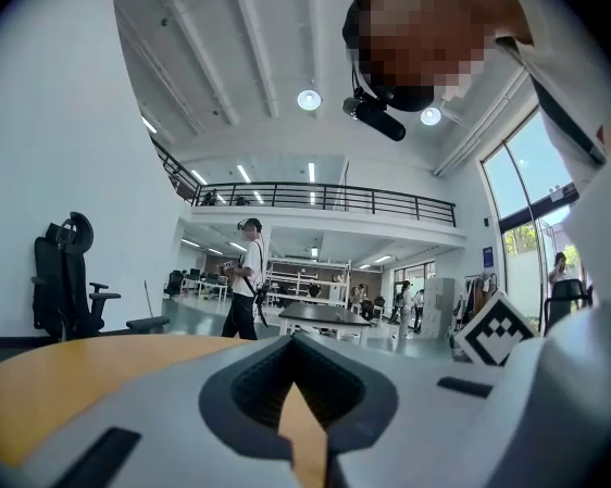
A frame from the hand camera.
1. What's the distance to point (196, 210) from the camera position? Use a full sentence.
The z-distance from the camera to point (196, 210) is 4.303 m.
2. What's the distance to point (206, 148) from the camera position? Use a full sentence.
The z-distance from the camera to point (206, 148) is 5.128 m.
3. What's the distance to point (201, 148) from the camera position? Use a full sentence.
The z-distance from the camera to point (201, 148) is 5.134 m.
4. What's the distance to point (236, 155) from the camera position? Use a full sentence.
The z-distance from the camera to point (236, 155) is 5.196 m.
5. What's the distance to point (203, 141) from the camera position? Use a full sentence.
The z-distance from the camera to point (203, 141) is 5.138 m.
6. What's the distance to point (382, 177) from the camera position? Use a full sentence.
The z-distance from the camera to point (382, 177) is 4.852 m.
